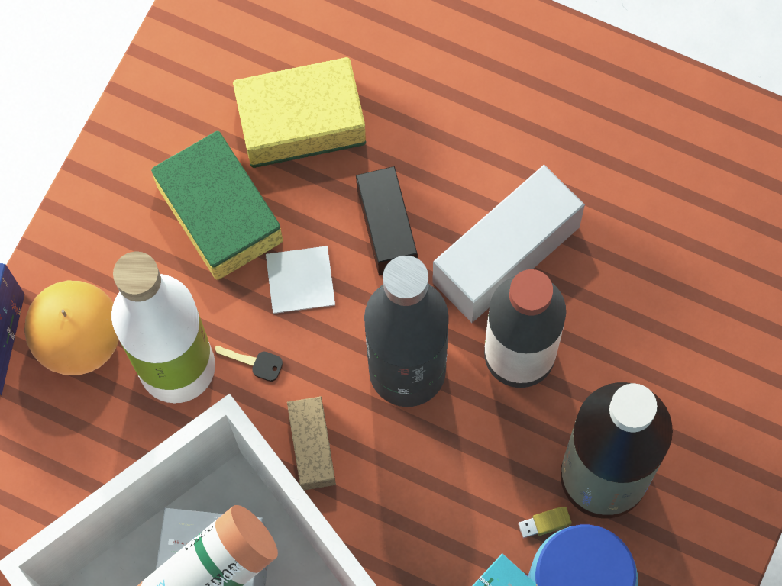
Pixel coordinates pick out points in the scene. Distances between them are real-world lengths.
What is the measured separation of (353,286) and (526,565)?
258 millimetres

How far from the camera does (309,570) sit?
145.5cm

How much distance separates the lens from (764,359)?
1.503 m

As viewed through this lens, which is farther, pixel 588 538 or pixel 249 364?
pixel 249 364

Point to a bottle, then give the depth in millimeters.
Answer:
(615, 449), 1306 millimeters

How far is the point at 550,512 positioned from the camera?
1.460 m

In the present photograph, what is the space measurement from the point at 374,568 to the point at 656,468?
0.792ft

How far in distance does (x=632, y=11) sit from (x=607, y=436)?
1.144m

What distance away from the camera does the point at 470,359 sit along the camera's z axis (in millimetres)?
1506

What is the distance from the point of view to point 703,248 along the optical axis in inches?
60.31

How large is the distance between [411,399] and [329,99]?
0.250 metres

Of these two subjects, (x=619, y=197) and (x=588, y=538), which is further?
(x=619, y=197)

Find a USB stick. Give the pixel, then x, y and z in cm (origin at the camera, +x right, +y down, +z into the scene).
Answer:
[545, 523], at (11.7, 17.3, 145.8)

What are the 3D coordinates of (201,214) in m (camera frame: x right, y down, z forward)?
(-0.148, -0.062, 1.506)

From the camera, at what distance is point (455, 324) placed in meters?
1.515

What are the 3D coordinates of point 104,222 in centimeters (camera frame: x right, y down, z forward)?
(-22.9, -5.6, 154.5)

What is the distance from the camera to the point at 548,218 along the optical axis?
148.3 cm

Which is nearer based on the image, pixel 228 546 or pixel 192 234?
pixel 228 546

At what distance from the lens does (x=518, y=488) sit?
1.475 meters
